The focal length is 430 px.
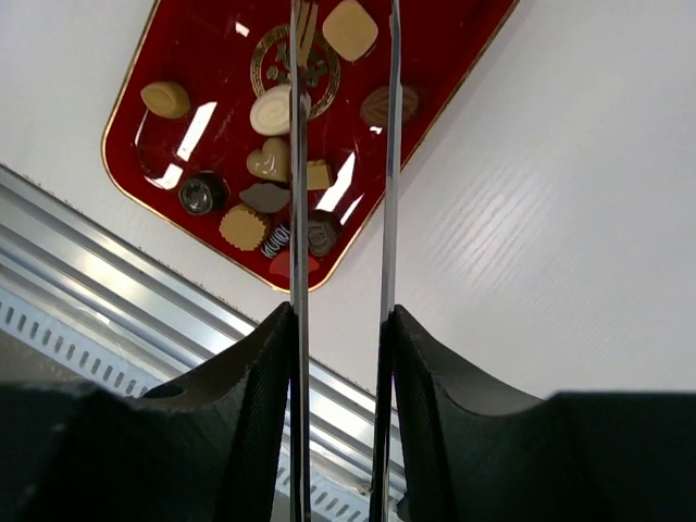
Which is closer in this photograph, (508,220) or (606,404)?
(606,404)

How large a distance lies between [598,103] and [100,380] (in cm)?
41.3

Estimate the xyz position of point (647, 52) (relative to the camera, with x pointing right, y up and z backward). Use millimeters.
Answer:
(165, 115, -233)

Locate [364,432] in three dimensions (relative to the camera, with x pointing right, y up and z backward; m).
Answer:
(0.012, -0.137, -0.340)

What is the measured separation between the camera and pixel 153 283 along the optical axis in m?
0.316

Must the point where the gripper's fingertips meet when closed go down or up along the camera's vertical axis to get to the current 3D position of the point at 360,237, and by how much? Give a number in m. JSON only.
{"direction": "up", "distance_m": 0.033}

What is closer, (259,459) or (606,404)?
(606,404)

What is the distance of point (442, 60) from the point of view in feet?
0.796

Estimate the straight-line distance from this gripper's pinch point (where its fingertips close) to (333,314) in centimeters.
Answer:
16.0

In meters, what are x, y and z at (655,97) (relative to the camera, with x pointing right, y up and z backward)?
(0.174, 0.093, -0.239)

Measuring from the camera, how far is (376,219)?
0.920 feet

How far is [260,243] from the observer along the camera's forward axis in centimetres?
27.7

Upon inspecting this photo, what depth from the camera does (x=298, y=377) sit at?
5.12 inches

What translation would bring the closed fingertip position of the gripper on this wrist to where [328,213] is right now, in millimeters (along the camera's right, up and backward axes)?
(-11, 48, -127)

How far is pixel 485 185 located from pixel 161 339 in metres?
0.265

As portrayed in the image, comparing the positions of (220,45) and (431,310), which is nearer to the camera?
(220,45)

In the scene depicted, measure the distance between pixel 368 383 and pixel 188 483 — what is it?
0.916 ft

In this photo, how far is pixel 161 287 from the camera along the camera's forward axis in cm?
31.6

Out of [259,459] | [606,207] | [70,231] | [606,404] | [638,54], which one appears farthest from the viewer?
[70,231]

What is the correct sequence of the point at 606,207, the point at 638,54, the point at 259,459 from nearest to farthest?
the point at 259,459, the point at 638,54, the point at 606,207

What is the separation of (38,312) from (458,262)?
32.6 cm

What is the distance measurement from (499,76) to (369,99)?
77 mm

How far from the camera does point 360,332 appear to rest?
310mm

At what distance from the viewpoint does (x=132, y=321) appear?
328mm

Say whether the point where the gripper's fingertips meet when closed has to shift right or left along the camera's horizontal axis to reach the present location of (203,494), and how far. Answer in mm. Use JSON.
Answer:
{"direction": "left", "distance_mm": 18}

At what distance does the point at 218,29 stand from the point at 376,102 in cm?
10.5

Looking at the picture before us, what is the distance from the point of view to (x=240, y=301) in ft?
1.026
